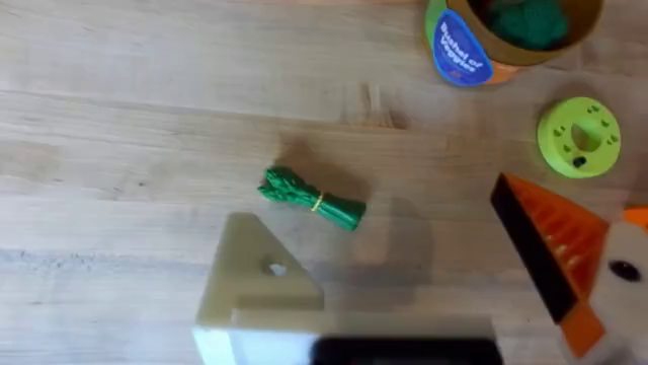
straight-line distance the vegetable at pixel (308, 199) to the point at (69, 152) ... 0.215 m
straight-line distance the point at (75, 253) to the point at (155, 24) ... 0.225 m
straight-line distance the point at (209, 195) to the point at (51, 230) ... 0.133 m
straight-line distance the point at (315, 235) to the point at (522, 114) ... 0.270 m
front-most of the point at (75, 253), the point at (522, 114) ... the point at (75, 253)
